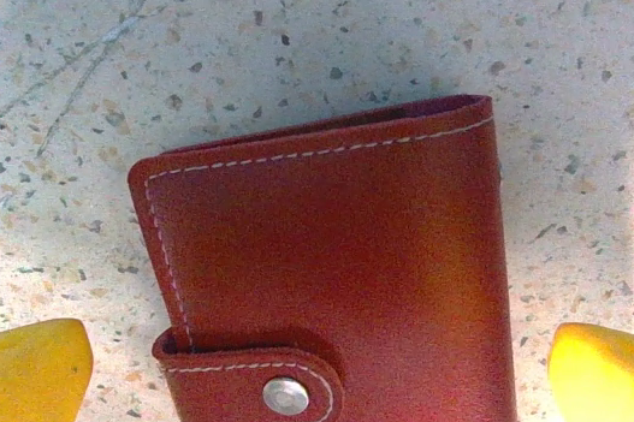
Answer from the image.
You're looking through the wrist camera. How would you move to aim straight at the red card holder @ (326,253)? Answer in a sentence. Move 2 mm to the right and 18 mm up to align with the red card holder.
how far ahead of the gripper tips is the red card holder along its axis
Tell me briefly. Roughly 7 mm ahead of the tips.
